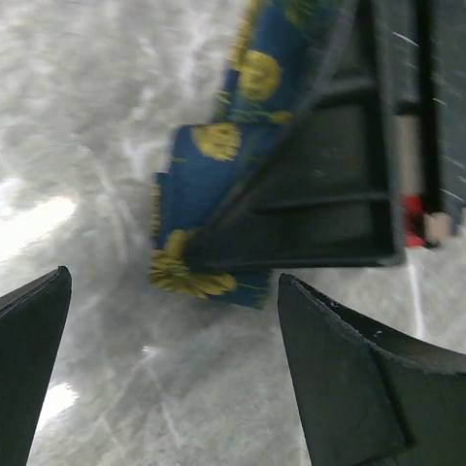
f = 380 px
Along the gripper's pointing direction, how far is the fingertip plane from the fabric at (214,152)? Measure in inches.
1.6 inches or so.
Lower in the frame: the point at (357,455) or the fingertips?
The point at (357,455) is lower in the frame.
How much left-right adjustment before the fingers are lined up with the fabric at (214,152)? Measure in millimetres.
16 millimetres to the right to line up with the fabric at (214,152).
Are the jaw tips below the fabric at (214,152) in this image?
Yes.
